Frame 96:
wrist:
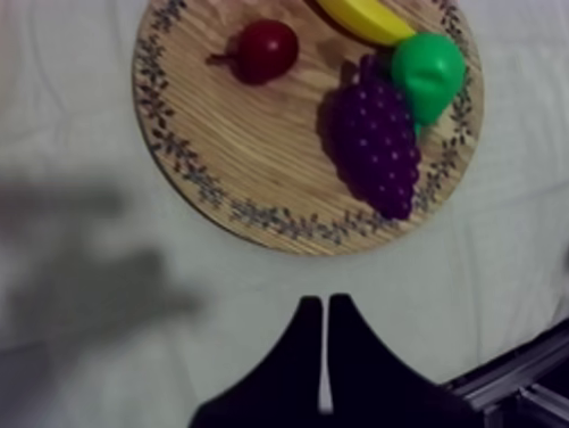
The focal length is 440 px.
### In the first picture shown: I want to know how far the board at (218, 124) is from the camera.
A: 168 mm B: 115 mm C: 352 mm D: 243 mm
C

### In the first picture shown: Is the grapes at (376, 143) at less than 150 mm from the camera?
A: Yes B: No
B

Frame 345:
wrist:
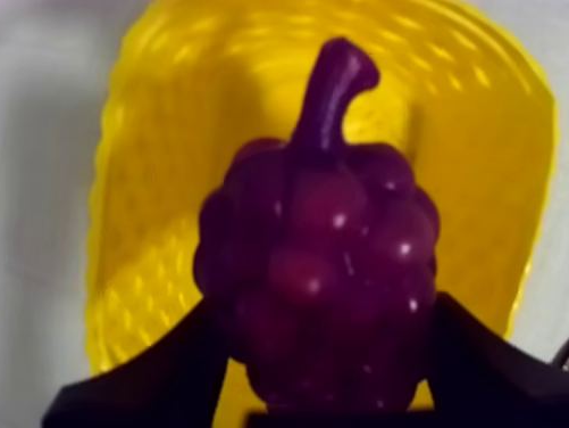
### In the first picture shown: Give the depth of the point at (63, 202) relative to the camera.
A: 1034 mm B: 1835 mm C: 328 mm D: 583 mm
C

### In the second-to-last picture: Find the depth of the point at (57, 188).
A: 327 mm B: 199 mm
A

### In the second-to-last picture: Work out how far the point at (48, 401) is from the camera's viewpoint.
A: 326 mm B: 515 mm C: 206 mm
A

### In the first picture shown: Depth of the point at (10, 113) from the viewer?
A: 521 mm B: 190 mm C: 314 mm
C

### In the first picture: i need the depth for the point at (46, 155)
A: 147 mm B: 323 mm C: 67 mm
B

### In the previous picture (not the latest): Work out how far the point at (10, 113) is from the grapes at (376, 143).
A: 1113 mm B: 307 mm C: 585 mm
B

